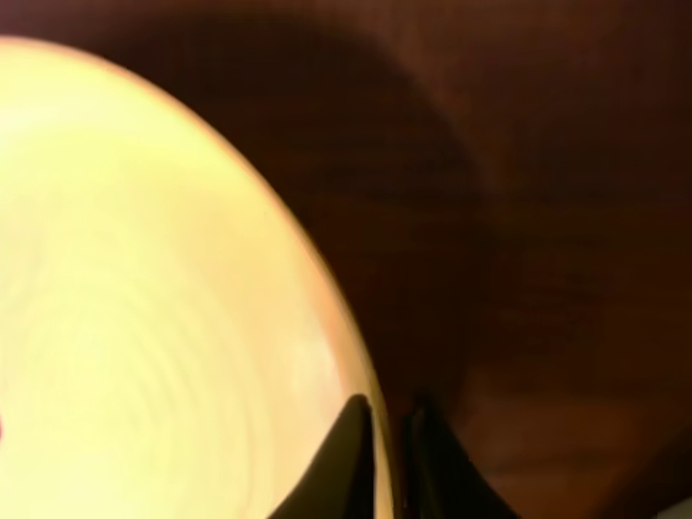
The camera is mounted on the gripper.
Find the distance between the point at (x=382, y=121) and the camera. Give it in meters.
Depth: 0.137 m.

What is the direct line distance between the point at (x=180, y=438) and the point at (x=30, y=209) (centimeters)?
roughly 7.3 cm

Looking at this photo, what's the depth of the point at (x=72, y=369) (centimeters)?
The camera is 12.8 cm from the point at (x=72, y=369).

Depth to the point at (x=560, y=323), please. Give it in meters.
Its depth is about 0.128 m.

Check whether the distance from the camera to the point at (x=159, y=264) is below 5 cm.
No

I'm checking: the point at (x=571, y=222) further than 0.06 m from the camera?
Yes

